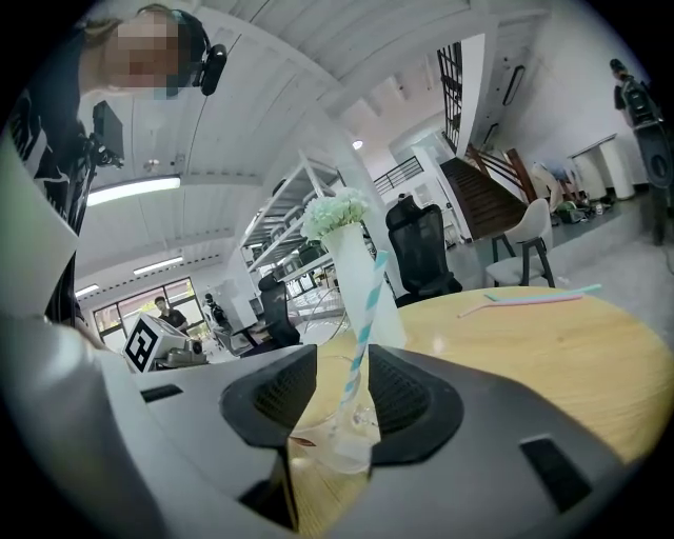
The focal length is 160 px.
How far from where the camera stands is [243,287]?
4870 millimetres

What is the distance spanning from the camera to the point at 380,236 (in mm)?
1511

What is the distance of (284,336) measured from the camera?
4.674 feet

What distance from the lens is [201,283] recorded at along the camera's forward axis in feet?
12.97

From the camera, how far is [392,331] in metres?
0.25

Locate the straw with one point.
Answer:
(360, 335)

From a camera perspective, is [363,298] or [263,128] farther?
[263,128]

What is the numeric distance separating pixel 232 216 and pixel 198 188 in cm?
123.3

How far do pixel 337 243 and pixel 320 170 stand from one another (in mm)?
1503

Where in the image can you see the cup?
[342,444]

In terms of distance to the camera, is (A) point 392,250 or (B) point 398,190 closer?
(A) point 392,250

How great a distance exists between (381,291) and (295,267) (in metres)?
1.73

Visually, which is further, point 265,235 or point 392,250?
point 265,235

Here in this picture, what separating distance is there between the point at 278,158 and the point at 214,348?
17.888 ft

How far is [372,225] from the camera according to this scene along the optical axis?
1526 mm

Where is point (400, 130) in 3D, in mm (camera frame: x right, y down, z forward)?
(2404, -5441, 4829)

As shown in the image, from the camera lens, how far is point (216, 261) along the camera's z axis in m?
4.41

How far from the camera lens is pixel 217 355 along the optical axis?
11.571 feet

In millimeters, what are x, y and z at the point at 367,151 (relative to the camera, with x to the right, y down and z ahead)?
(1109, -4715, 5474)
